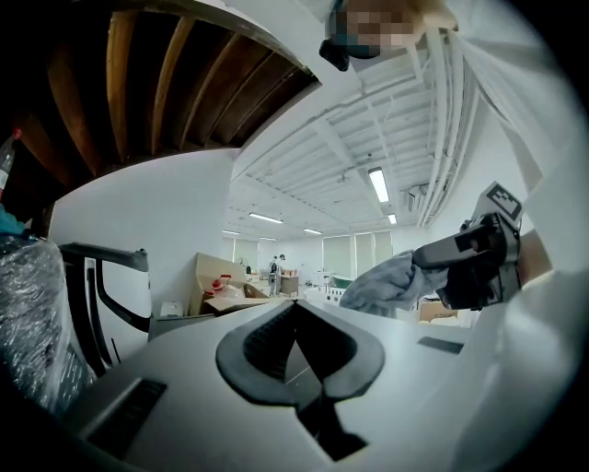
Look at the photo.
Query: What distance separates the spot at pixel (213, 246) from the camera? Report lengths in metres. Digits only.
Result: 1.39
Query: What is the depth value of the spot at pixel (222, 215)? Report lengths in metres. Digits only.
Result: 1.49
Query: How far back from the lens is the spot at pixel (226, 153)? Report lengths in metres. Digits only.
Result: 1.51
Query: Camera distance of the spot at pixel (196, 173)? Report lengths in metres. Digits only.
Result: 1.24
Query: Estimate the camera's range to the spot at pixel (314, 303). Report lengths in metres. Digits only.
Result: 0.10
